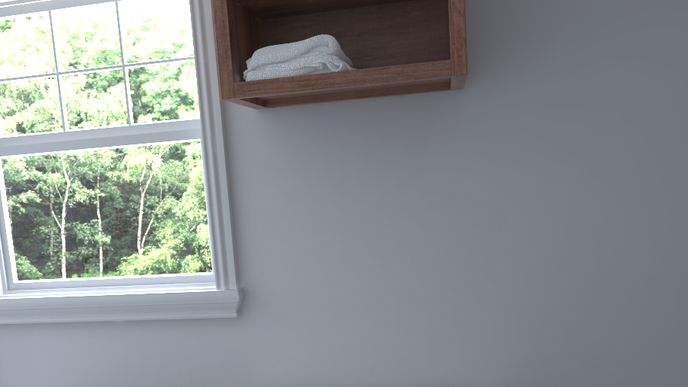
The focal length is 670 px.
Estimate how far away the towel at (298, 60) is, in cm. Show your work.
Opposite edges: (243, 73), (351, 61)
True size ≈ 30.9 cm
Size in pixels = √((351 - 243)² + (73 - 61)²) = 109 px
Distance from the camera = focal length · true size / size in pixels = 670 · 30.9 / 109 = 189.9 cm
